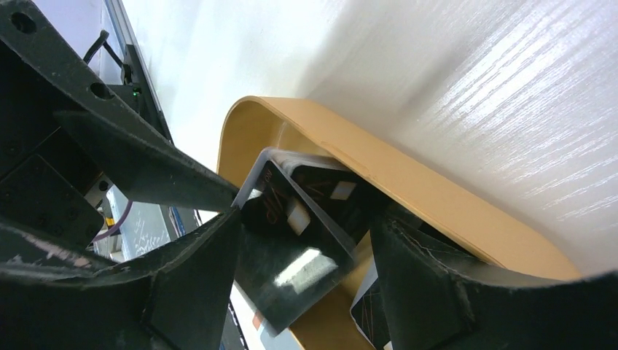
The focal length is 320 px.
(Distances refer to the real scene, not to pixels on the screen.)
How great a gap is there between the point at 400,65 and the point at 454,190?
0.060m

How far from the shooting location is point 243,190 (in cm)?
13.5

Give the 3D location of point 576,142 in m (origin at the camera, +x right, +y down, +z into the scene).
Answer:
(0.084, -0.010, 0.097)

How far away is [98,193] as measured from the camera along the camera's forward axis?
0.167 metres

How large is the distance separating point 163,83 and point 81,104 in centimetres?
28.8

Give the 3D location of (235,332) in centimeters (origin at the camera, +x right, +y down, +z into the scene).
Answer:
(-7.3, 15.9, 32.0)

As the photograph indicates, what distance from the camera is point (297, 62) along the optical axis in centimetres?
19.2

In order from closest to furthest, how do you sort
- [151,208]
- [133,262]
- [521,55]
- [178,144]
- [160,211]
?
[133,262] < [521,55] < [178,144] < [160,211] < [151,208]

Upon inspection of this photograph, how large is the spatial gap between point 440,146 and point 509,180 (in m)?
0.029

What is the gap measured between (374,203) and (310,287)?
0.049 m

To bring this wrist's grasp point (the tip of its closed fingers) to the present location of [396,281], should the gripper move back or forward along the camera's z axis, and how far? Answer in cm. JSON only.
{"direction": "back", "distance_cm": 4.2}

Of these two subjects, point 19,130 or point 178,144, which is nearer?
point 19,130

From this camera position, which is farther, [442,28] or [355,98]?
[355,98]

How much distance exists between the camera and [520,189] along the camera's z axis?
0.362ft

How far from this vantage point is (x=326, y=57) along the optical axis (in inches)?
6.80

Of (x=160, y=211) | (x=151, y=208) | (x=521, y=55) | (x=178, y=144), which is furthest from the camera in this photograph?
(x=151, y=208)

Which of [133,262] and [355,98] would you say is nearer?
[133,262]

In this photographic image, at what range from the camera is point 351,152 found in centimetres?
11.9

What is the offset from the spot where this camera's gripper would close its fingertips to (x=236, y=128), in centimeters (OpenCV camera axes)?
(-4.0, -4.5, 3.5)

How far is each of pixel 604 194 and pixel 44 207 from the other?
0.688ft

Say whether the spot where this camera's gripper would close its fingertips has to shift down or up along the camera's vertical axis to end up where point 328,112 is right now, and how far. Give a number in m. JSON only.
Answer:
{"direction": "up", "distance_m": 0.050}

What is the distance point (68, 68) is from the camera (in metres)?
0.128

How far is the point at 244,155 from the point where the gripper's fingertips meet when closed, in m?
0.069

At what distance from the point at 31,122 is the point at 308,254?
5.07 inches

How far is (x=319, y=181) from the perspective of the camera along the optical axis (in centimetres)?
12.9

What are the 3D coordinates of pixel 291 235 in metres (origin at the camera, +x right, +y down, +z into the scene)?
(-0.006, 0.023, 0.123)

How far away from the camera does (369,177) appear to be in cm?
10.5
